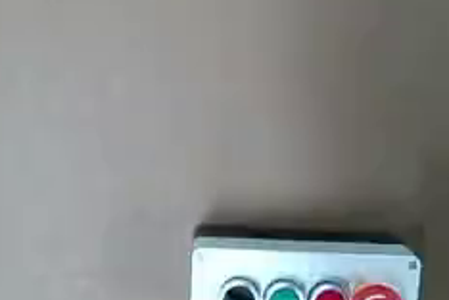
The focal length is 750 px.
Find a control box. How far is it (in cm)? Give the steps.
Position in the image: (307, 289)
Endpoints: (191, 281), (419, 292)
Apparent size = sqrt((419 - 191)^2 + (292 - 281)^2) = 228 px
True size: about 17.0 cm
Distance = focal length * true size / apparent size = 750 * 17.0 / 228 = 55.9 cm
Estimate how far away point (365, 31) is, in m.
0.583
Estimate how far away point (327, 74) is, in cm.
59.0
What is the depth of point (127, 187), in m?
0.611
